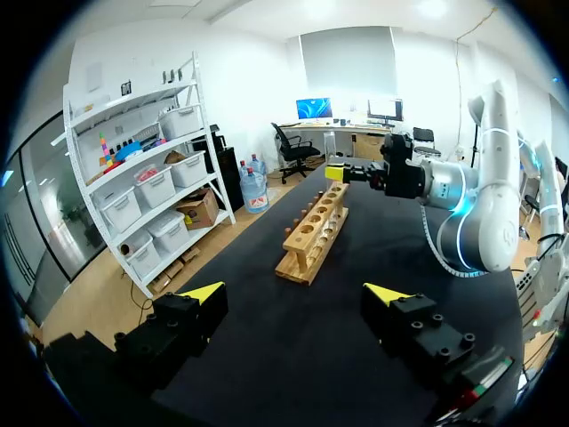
Input: Relative to the camera, is the point at x=333, y=59 farther off than the rack at x=313, y=236?
Output: yes
Input: I'd like the distance from the camera to the point at x=154, y=189.
Output: roughly 108 cm
Input: From this vantage point, how far off is the point at x=175, y=101?
Output: roughly 135 cm
